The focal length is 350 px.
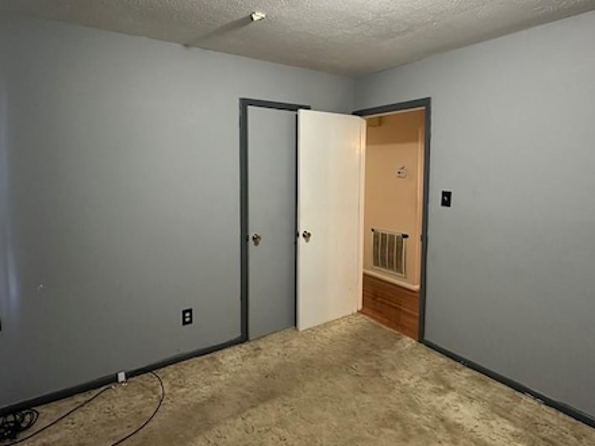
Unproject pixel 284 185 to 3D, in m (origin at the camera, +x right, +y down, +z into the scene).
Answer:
(-0.12, -0.35, 3.06)

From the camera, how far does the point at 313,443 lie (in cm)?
200

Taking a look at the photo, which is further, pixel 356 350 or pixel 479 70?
pixel 356 350

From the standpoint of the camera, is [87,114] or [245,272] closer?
[87,114]

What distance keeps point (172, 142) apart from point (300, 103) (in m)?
1.24

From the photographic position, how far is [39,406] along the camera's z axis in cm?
220

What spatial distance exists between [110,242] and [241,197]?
3.33ft

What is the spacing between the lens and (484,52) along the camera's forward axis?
2412mm

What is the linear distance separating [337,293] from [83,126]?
260 centimetres

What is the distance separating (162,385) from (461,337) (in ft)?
7.34

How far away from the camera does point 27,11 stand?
1789 millimetres

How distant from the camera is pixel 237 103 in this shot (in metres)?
2.68

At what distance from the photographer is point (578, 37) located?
2.00 metres

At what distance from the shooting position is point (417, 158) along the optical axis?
416 centimetres

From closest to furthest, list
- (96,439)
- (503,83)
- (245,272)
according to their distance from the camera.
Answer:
(96,439) < (503,83) < (245,272)

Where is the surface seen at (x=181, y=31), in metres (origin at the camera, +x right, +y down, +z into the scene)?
(-0.76, -1.27, 2.13)

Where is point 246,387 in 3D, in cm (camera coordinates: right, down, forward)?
(-35, 110, 246)

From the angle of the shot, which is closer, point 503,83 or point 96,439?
point 96,439

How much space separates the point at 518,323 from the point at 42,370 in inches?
122

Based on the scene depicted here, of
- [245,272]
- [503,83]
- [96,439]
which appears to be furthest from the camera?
[245,272]

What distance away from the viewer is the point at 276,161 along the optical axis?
2979 millimetres

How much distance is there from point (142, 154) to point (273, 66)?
4.40ft

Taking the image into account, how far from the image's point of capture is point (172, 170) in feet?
8.11
